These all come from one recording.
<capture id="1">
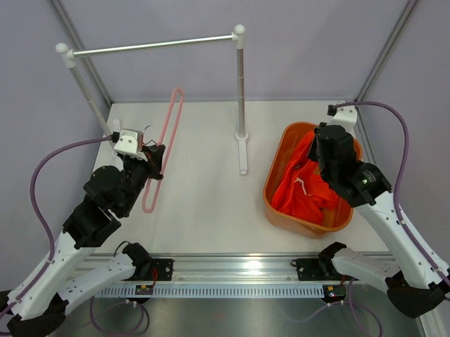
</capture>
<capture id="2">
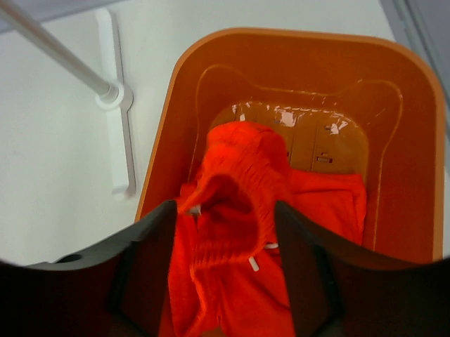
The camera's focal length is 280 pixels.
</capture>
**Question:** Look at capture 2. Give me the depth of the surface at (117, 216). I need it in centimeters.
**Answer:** 44.6 cm

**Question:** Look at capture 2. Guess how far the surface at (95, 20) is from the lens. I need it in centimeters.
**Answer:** 54.9 cm

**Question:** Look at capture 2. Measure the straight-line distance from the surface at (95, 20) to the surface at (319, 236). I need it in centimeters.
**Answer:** 63.5 cm

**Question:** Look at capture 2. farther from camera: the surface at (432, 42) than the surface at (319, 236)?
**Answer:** Yes

